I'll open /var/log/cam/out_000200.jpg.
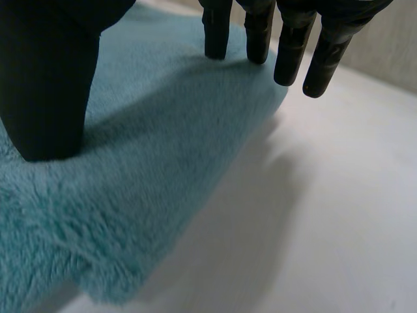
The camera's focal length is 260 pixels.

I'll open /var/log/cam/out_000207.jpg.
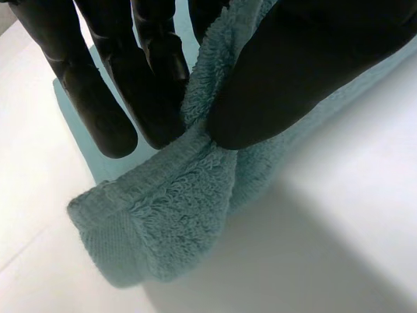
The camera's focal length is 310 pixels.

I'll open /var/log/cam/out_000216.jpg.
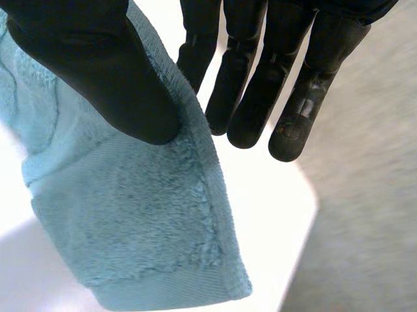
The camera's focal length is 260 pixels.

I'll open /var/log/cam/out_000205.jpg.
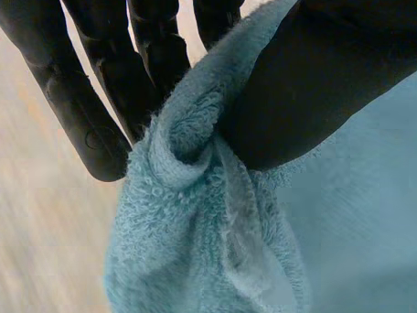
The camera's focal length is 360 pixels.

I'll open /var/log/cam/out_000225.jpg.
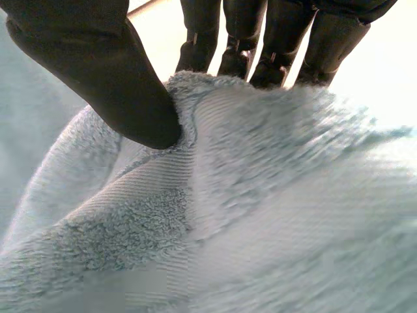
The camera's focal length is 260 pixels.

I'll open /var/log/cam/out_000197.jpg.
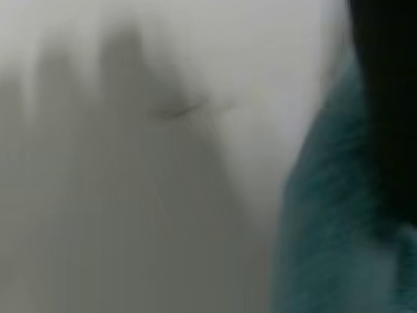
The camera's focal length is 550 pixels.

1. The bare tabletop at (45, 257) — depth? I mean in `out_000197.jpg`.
15.8 cm
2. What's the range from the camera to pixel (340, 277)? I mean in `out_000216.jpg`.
76.4 cm
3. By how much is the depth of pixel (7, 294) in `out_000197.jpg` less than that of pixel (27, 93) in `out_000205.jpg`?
45.3 cm
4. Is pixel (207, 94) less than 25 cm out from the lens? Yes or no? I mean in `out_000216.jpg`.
no
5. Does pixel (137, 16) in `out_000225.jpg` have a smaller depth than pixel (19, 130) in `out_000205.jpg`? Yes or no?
no
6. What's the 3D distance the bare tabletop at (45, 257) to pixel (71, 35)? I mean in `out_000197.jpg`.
11.8 cm
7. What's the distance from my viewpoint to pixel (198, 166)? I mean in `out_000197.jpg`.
17.7 cm
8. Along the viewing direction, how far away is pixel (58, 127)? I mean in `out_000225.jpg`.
71.1 cm
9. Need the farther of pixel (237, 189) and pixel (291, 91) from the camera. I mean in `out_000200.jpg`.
pixel (291, 91)
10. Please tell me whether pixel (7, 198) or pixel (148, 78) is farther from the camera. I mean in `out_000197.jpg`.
pixel (148, 78)
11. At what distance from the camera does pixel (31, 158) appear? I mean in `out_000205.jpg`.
57.9 cm
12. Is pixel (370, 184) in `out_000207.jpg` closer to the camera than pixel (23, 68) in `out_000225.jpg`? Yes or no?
yes
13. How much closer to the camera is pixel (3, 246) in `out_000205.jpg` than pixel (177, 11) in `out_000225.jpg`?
30.4 cm
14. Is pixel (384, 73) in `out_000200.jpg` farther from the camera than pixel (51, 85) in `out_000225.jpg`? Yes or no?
no
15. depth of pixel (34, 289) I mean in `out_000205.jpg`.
53.3 cm
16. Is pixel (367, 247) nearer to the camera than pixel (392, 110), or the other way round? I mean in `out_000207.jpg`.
pixel (367, 247)
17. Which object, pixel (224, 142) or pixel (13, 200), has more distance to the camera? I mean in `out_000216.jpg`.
pixel (224, 142)
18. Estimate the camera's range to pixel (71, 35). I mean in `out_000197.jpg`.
23.9 cm
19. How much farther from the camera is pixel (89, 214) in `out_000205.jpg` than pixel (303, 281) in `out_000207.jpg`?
39.4 cm
